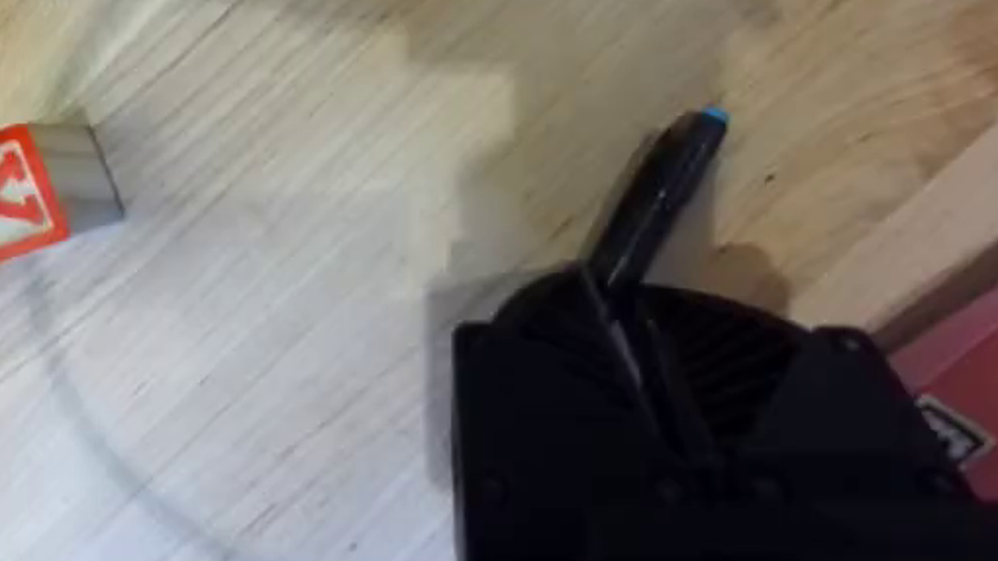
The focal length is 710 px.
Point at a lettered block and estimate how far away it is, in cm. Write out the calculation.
Position in the image: (16, 183)
Opposite edges: (0, 133), (40, 248)
Apparent size = sqrt((40 - 0)**2 + (248 - 133)**2) = 122 px
Physical size ~ 2.8 cm
Distance from the camera = focal length * physical size / apparent size = 710 * 2.8 / 122 = 16.3 cm
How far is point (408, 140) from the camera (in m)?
0.201
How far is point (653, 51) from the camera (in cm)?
19.8
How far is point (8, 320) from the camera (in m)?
0.207
